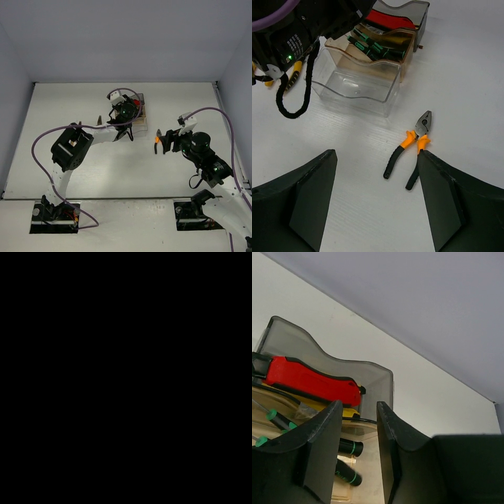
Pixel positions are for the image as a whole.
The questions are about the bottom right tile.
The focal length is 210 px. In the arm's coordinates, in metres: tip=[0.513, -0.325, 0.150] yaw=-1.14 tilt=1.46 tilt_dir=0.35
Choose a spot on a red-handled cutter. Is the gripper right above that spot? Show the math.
Red-handled cutter: at (309, 378)
Spot straight below the gripper: (295, 440)
Offset right in the picture ~ -0.019 m, ignoring height (the point only appears right of the landing spot because of the viewpoint)
Offset up in the picture ~ 0.045 m
Picture right, in the arm's axes = (cos(yaw), sin(yaw)) = (cos(-1.14), sin(-1.14)) = (0.418, -0.909)
Picture up, in the arm's axes = (-sin(yaw), cos(yaw)) = (0.909, 0.418)
Move = offset right * picture right + offset up * picture up = -0.019 * (0.418, -0.909) + 0.045 * (0.909, 0.418) = (0.033, 0.036) m
Goal = tip + move = (0.513, -0.325) + (0.033, 0.036) = (0.546, -0.289) m
Length of the move = sqrt(0.033**2 + 0.036**2) = 0.049 m
Lined up (within 0.02 m)? 0.049 >= 0.02, so no
